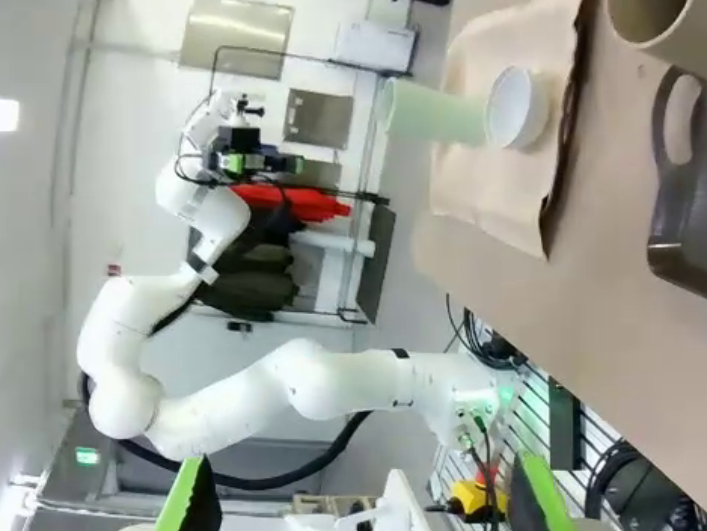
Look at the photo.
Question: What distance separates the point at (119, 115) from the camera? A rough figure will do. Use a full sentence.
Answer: The image puts the point at (119, 115) at a depth of 3.7 meters.

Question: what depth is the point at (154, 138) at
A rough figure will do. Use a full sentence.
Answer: The image puts the point at (154, 138) at a depth of 3.8 meters.

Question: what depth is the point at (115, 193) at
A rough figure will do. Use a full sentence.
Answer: The point at (115, 193) is at a depth of 3.8 meters.

